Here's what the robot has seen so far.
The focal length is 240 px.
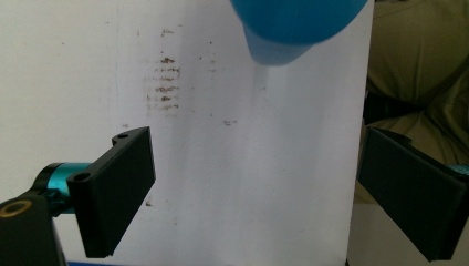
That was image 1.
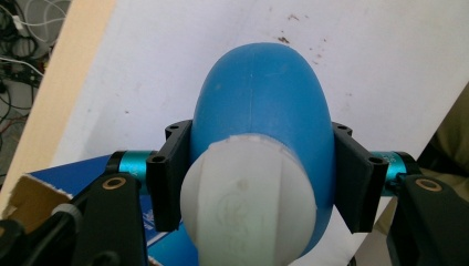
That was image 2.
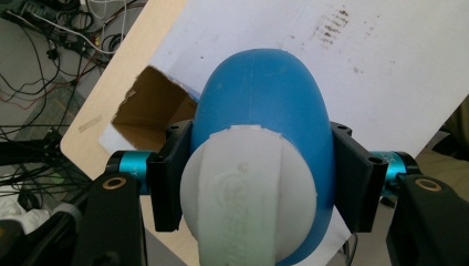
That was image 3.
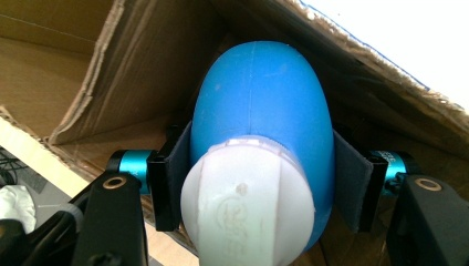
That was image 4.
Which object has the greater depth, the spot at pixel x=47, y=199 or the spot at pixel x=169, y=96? Of the spot at pixel x=47, y=199 and the spot at pixel x=169, y=96, the more distant from the viewpoint is the spot at pixel x=47, y=199.
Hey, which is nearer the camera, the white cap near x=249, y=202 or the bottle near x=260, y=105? Checking the white cap near x=249, y=202 against the bottle near x=260, y=105, the one with less depth is the white cap.
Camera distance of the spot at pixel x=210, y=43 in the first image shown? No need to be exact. By my estimate, the spot at pixel x=210, y=43 in the first image shown is 11 inches from the camera.
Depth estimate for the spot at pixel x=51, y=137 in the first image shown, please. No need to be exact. The spot at pixel x=51, y=137 in the first image shown is at a depth of 12 inches.
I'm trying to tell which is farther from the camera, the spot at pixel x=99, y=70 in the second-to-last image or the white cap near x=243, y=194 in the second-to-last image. Of the spot at pixel x=99, y=70 in the second-to-last image and the white cap near x=243, y=194 in the second-to-last image, the one with the larger depth is the spot at pixel x=99, y=70 in the second-to-last image.
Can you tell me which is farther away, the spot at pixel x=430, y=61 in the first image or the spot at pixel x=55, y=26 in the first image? Seen from the camera, of the spot at pixel x=430, y=61 in the first image and the spot at pixel x=55, y=26 in the first image the further one is the spot at pixel x=430, y=61 in the first image.
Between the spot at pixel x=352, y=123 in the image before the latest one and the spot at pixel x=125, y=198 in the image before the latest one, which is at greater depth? Depth comparison of the spot at pixel x=352, y=123 in the image before the latest one and the spot at pixel x=125, y=198 in the image before the latest one: the farther is the spot at pixel x=352, y=123 in the image before the latest one.
